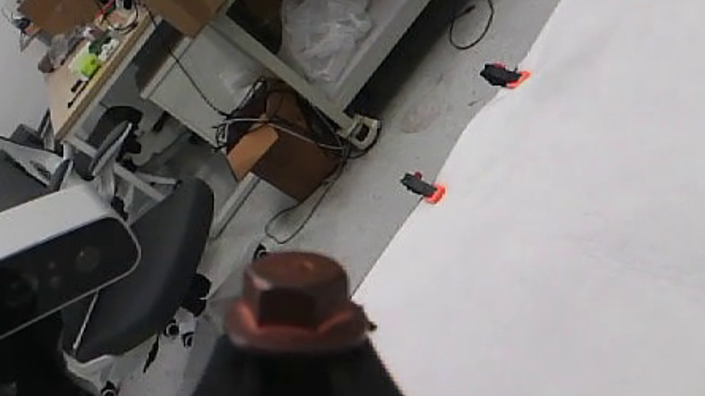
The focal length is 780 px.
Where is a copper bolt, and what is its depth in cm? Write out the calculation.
Location: (295, 308)
Edges: (296, 352), (300, 253)
Size in the image = sqrt((300 - 296)^2 + (352 - 253)^2) = 99 px
True size: about 1.4 cm
Distance from the camera = focal length * true size / size in the image = 780 * 1.4 / 99 = 11.0 cm
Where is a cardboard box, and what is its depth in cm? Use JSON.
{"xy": [59, 3], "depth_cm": 341.2}
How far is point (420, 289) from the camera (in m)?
0.637
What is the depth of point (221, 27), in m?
2.742
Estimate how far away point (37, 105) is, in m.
3.913
